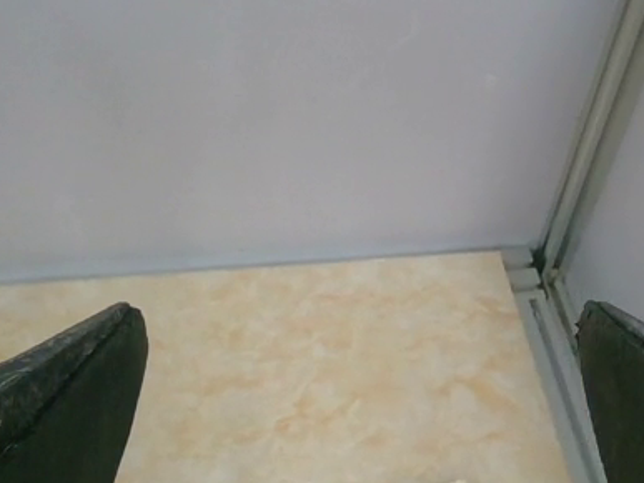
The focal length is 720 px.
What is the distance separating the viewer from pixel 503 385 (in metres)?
0.665

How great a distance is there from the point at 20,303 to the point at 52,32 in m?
0.292

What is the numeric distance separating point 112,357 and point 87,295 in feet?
2.093

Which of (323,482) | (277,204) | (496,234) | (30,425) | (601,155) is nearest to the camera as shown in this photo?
(30,425)

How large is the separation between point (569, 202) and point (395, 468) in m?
0.318

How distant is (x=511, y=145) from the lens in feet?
2.228

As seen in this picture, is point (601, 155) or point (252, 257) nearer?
point (601, 155)

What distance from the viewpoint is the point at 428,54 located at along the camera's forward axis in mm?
595

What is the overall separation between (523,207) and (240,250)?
0.299m

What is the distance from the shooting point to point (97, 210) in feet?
2.293

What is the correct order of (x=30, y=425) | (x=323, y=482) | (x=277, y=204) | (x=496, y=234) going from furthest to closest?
(x=496, y=234), (x=277, y=204), (x=323, y=482), (x=30, y=425)

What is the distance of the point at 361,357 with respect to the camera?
68.7cm

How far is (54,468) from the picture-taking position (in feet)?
0.356

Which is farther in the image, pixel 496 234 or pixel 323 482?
pixel 496 234

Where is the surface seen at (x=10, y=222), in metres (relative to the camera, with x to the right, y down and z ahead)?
(-0.291, -0.019, 0.702)

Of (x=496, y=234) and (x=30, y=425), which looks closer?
(x=30, y=425)

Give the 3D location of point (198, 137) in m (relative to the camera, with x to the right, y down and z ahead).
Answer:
(-0.107, -0.092, 0.643)

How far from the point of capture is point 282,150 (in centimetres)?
66.3

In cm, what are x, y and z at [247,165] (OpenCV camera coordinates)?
(-6.8, -7.0, 67.1)

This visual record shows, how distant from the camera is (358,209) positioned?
0.724 metres

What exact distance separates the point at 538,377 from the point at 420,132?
0.256m

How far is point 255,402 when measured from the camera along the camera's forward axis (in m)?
0.657

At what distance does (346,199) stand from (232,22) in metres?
0.220
